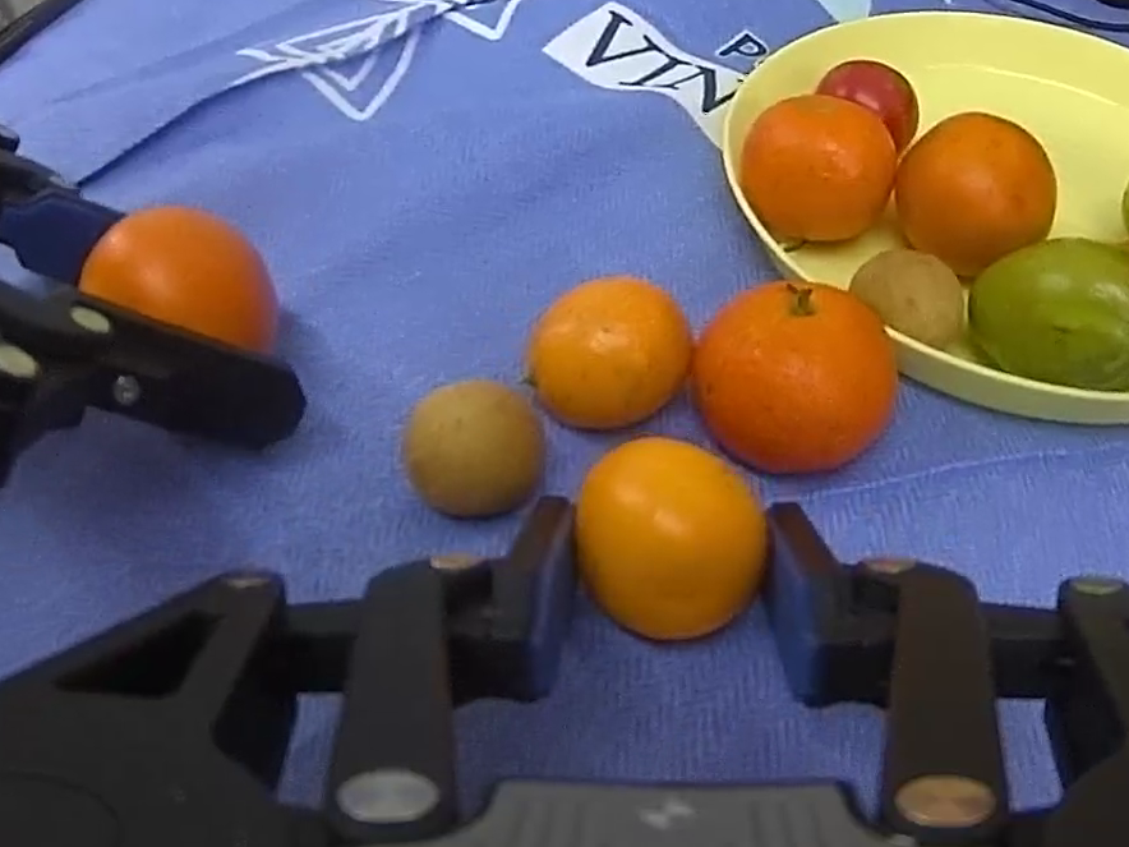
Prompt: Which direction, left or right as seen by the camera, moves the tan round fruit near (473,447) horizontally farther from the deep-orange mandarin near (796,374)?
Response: left

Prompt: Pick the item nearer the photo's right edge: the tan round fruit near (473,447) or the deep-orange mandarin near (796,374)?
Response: the deep-orange mandarin

